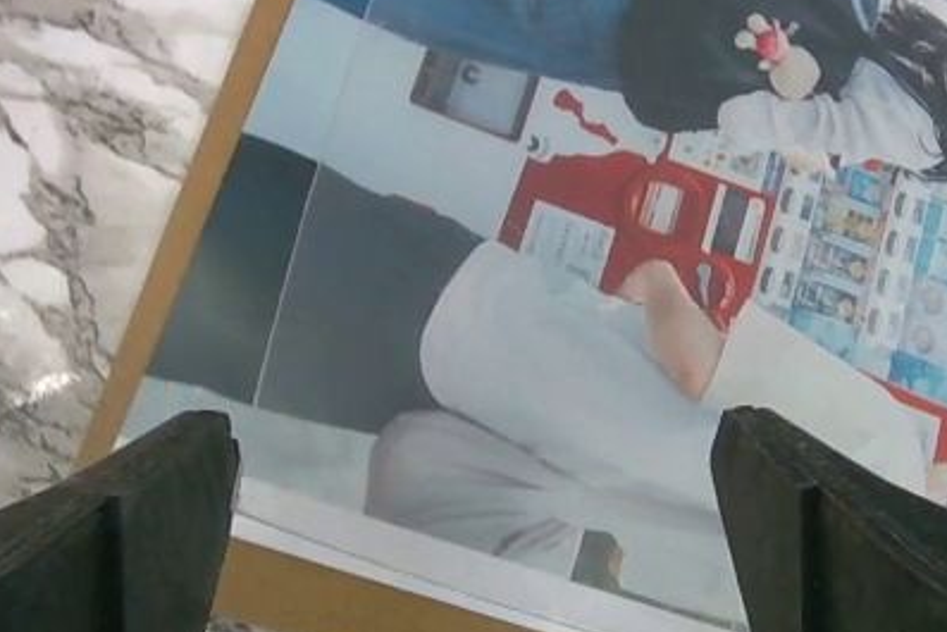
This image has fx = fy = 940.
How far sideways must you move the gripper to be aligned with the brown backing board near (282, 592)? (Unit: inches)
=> left: 2.0
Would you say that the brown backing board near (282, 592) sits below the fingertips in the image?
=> yes
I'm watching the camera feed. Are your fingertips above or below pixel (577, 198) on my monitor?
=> below
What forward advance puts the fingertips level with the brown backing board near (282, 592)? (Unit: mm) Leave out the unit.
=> 12
